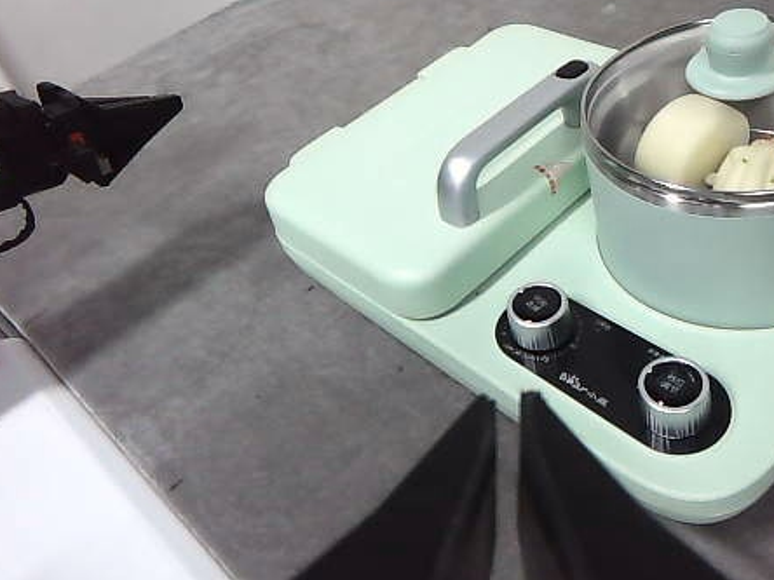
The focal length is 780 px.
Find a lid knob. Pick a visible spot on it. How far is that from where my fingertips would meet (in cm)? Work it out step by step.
Where the fingertips would meet: pixel (510, 421), depth ≈ 12.3 cm
Lid knob: pixel (740, 65), depth ≈ 37.0 cm
Ahead = object depth − fingertip depth = 37.0 − 12.3 = 24.7 cm
Right of the fingertips ≈ 11.0 cm
Down from the fingertips ≈ -10.8 cm
Total distance = √(ahead² + right² + down²) = √(24.7² + 11.0² + (-10.8)²) = 29.1 cm
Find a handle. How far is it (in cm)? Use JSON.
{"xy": [562, 91], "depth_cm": 46.4}
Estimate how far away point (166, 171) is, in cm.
70.8
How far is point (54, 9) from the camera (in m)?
1.411
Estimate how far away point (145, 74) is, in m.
0.855
